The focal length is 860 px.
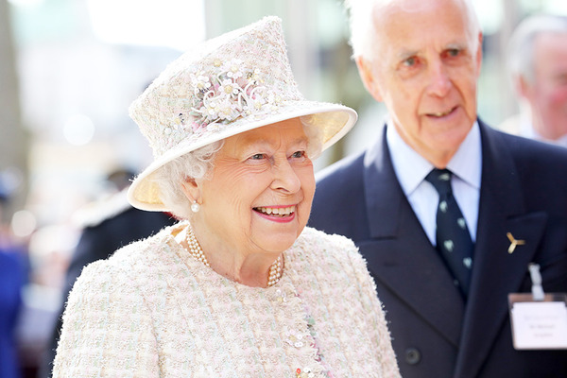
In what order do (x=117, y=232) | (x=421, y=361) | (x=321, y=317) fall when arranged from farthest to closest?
(x=117, y=232)
(x=421, y=361)
(x=321, y=317)

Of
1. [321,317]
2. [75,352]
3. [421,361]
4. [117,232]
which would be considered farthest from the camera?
[117,232]

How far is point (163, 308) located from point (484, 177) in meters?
1.56

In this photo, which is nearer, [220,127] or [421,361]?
[220,127]

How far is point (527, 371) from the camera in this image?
10.3 feet

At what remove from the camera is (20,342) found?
6.80 m

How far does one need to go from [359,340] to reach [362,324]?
7 cm

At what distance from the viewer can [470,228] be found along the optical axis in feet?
10.9

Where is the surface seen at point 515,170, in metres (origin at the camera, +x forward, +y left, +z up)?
(3.41, -0.92, 0.07)

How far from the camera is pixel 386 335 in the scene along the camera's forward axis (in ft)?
9.11

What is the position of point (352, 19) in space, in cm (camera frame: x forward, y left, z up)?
(371, -29, 73)

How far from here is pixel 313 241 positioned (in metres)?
2.81

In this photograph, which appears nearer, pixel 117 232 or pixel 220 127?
pixel 220 127

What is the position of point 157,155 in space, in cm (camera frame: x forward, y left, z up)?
(242, 35, 9)

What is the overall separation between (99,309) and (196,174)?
1.47 feet

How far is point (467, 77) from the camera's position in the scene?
3.36 meters

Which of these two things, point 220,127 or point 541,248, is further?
point 541,248

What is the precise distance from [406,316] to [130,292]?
1.27m

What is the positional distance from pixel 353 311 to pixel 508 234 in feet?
2.99

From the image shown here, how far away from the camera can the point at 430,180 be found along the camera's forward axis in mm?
3387

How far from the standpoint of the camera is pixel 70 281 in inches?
175

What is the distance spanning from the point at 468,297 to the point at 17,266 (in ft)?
14.7

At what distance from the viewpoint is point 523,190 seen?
134 inches
